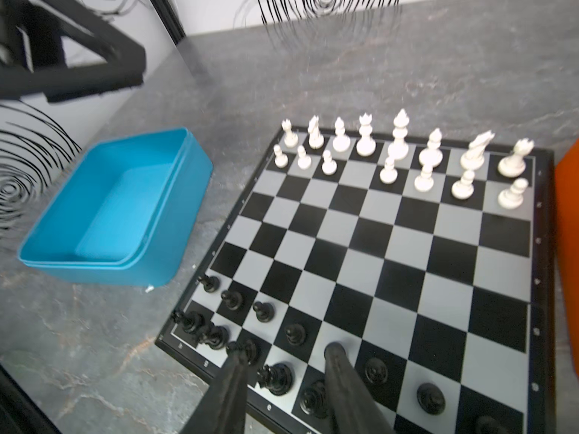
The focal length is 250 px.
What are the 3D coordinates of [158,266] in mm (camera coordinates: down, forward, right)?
(50, 265, -140)

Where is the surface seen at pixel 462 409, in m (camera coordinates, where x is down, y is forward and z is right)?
(0.111, 0.156, 0.106)

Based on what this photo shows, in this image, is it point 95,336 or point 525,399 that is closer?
point 525,399

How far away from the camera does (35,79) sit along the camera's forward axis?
0.414 feet

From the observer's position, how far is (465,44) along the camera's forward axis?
0.35 m

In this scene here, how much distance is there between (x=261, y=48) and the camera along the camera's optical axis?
52.0 cm

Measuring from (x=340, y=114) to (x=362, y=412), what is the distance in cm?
34.2

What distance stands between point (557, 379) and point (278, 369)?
17.8 centimetres

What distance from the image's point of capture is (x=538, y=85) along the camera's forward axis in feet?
0.94

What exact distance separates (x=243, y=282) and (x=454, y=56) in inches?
15.33

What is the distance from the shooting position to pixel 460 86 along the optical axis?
1.043ft

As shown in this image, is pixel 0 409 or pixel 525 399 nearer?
pixel 525 399

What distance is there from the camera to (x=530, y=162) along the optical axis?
0.739ft

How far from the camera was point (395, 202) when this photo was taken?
0.787 feet

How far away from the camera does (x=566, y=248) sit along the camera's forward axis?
0.596 ft

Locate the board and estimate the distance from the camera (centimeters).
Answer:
[400, 248], 21.7 centimeters

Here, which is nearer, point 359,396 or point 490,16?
point 359,396

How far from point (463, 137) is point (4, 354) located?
0.58 meters
